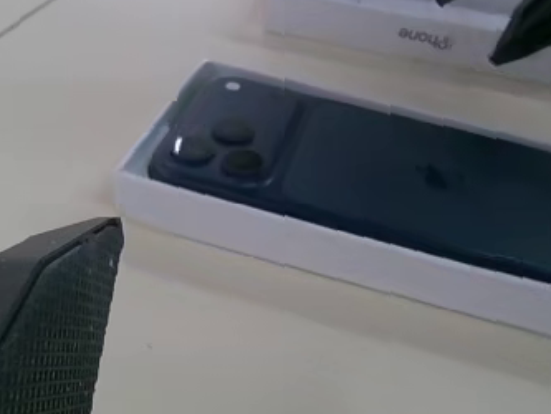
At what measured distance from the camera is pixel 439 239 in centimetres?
21.1

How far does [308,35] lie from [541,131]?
0.14 m

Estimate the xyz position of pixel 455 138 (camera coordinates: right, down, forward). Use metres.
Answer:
(0.072, -0.028, 0.261)

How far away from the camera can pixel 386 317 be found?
21.0 centimetres

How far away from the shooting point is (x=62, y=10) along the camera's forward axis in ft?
1.15

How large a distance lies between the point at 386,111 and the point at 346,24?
0.348 feet

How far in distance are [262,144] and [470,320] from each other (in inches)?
3.71

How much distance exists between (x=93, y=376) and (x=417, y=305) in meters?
0.14

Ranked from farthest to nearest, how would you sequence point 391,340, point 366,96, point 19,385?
point 366,96 → point 391,340 → point 19,385

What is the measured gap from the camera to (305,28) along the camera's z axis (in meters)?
0.36

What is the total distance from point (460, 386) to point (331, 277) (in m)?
0.05

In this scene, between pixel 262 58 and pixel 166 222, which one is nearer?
pixel 166 222

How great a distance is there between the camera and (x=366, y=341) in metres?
0.20

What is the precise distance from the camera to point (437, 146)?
25.4cm

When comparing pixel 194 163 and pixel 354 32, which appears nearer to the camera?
pixel 194 163

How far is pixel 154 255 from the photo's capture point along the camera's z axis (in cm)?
21.9

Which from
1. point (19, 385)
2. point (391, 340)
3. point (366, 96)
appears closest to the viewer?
point (19, 385)

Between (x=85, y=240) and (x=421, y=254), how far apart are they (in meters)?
0.14

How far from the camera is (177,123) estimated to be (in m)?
0.24

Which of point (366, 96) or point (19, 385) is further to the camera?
point (366, 96)

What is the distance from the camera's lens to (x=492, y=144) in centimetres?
26.2

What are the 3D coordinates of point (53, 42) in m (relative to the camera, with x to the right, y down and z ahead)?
(-0.110, -0.082, 0.321)

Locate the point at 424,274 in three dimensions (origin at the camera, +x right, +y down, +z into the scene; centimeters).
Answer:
(4.7, 2.1, 20.6)
